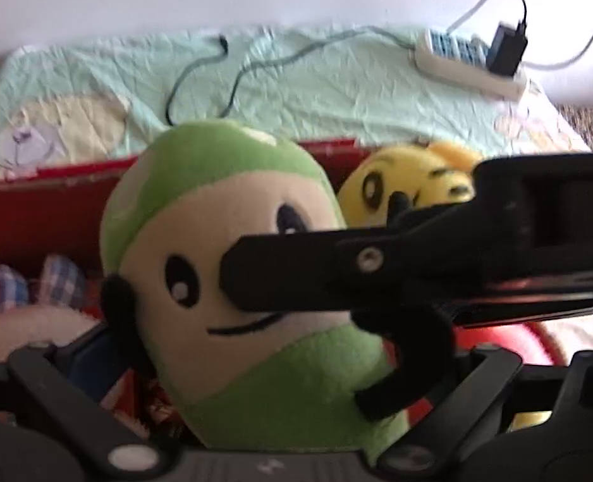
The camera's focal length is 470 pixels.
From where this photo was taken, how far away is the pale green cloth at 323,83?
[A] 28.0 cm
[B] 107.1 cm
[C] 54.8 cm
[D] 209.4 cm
C
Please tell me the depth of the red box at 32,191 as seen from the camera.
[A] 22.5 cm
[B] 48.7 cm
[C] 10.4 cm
A
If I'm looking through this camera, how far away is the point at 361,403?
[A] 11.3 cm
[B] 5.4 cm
A
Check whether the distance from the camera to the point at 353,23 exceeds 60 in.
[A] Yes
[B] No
B
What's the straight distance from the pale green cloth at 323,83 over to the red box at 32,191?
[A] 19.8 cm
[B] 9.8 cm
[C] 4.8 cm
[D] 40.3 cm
D
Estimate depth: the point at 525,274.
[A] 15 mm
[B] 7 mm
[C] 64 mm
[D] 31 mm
C
